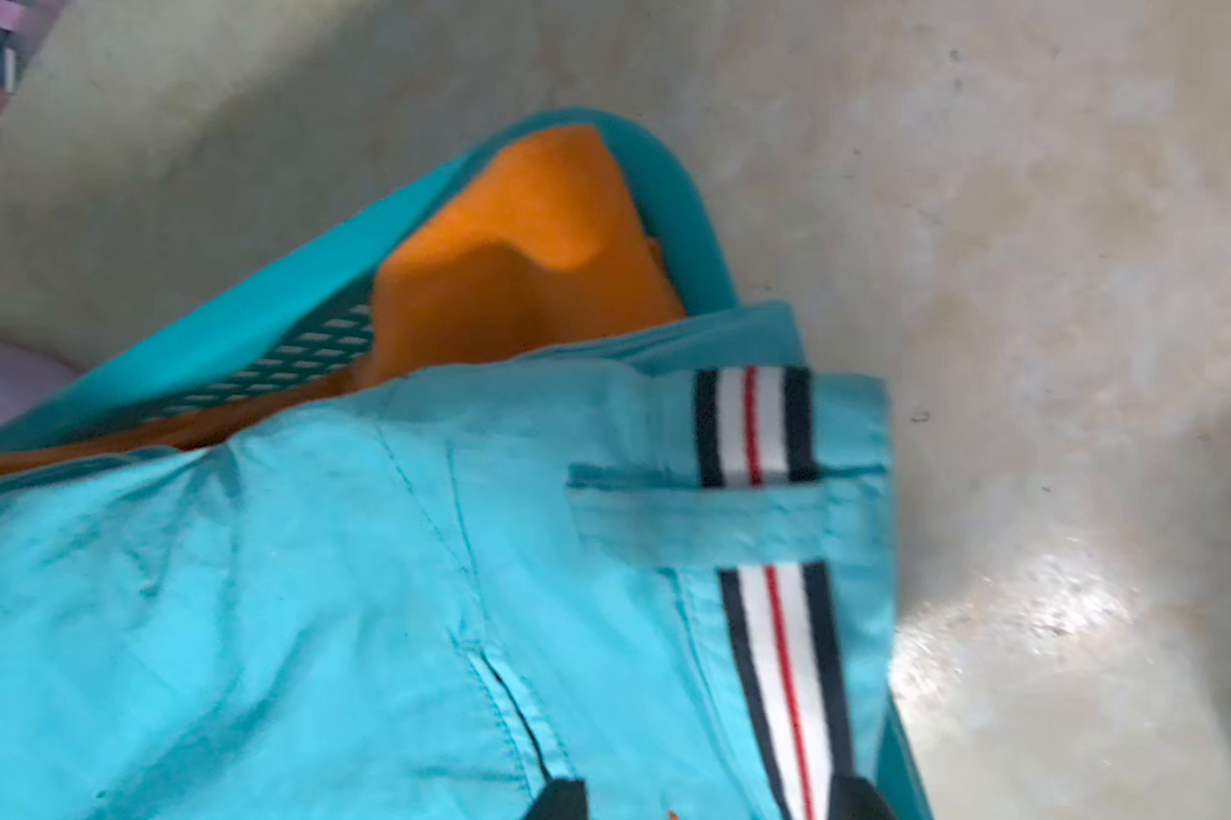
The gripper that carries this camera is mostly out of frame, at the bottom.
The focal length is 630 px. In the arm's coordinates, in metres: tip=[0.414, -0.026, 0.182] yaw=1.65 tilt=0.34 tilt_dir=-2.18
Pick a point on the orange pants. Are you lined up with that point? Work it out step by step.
Orange pants: at (530, 261)
Spot straight below the gripper: (716, 700)
Offset right in the image ≈ -0.049 m
Offset up in the image ≈ 0.077 m
Image right, in the arm's axes = (cos(yaw), sin(yaw)) = (cos(1.65), sin(1.65)) = (-0.079, 0.997)
Image up, in the arm's axes = (-sin(yaw), cos(yaw)) = (-0.997, -0.079)
Move = offset right × image right + offset up × image up = -0.049 × (-0.079, 0.997) + 0.077 × (-0.997, -0.079) = (-0.073, -0.055) m
Target = tip + move = (0.414, -0.026) + (-0.073, -0.055) = (0.341, -0.081) m
Distance to move = √((-0.073)² + (-0.055)²) = 0.091 m
Lined up (within 0.02 m)? 0.091 ≥ 0.02, so no
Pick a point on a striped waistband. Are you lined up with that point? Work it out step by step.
Striped waistband: at (784, 665)
Spot straight below the gripper: (716, 700)
Offset right in the image ≈ 0.013 m
Offset up in the image ≈ 0.010 m
Image right, in the arm's axes = (cos(yaw), sin(yaw)) = (cos(1.65), sin(1.65)) = (-0.079, 0.997)
Image up, in the arm's axes = (-sin(yaw), cos(yaw)) = (-0.997, -0.079)
Move = offset right × image right + offset up × image up = 0.013 × (-0.079, 0.997) + 0.010 × (-0.997, -0.079) = (-0.011, 0.012) m
Target = tip + move = (0.414, -0.026) + (-0.011, 0.012) = (0.403, -0.014) m
Distance to move = √((-0.011)² + 0.012²) = 0.016 m
Lined up (within 0.02 m)? 0.016 < 0.02, so yes
